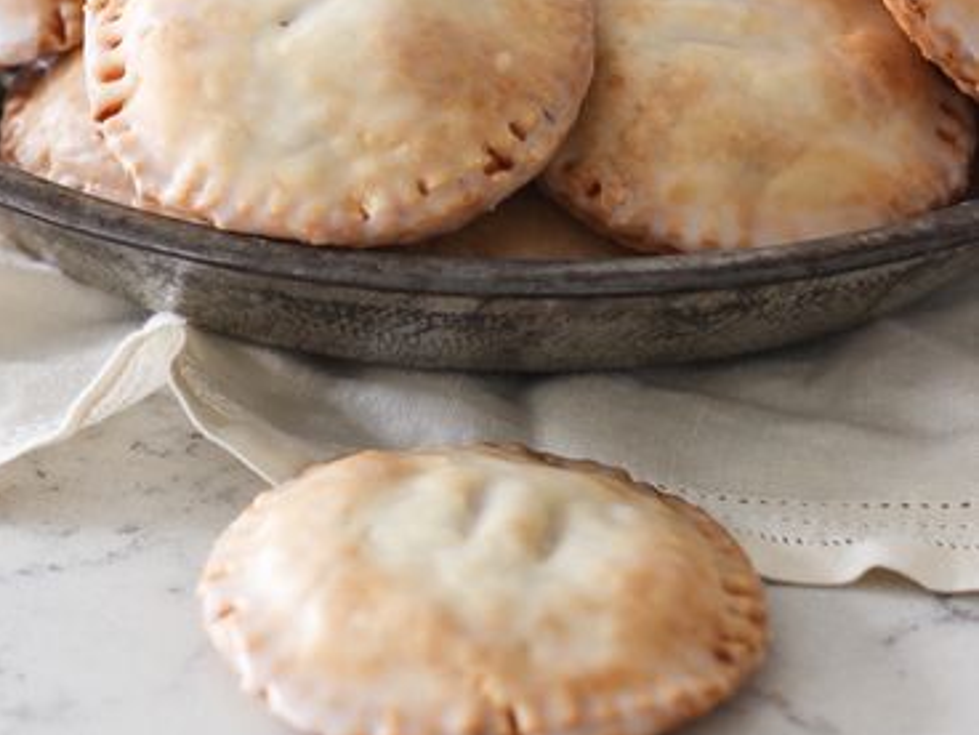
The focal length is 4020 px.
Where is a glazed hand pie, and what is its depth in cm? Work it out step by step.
Position in the image: (482, 611)
Endpoints: (200, 595), (764, 627)
Size in pixels = sqrt((764 - 200)**2 + (627 - 595)**2) = 565 px
Physical size ~ 8.9 cm
Depth = focal length * physical size / size in pixels = 4020 * 8.9 / 565 = 63.3 cm
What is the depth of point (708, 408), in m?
0.719
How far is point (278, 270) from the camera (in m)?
0.675
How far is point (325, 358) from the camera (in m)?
0.735
